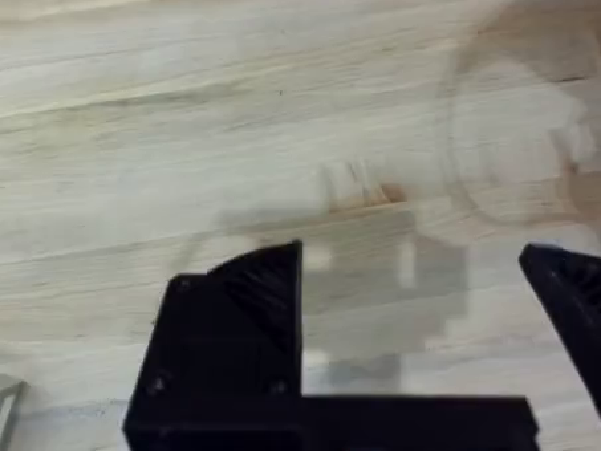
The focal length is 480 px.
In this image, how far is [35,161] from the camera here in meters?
0.461

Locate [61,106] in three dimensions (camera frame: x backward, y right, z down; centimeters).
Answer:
(-46.4, -22.8, -11.3)

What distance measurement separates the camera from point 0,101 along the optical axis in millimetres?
465

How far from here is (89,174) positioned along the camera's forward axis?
459 millimetres

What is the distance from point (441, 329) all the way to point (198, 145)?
11.23 inches

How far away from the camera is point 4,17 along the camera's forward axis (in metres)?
0.471

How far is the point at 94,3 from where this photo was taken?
18.51 inches

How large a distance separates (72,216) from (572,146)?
1.563 ft

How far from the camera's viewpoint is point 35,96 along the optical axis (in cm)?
46.5

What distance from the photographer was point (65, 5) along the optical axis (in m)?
0.470

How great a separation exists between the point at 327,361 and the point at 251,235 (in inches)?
5.35

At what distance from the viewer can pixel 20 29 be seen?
0.469 meters

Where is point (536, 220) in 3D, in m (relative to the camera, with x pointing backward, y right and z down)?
(-0.451, 0.221, -0.004)

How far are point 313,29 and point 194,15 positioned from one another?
116 millimetres

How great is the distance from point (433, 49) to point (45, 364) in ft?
1.537

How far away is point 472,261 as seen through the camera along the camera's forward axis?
0.449 meters

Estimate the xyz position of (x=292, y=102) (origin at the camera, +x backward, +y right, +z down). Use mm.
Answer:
(-461, -7, -117)

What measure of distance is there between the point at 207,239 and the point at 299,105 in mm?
154
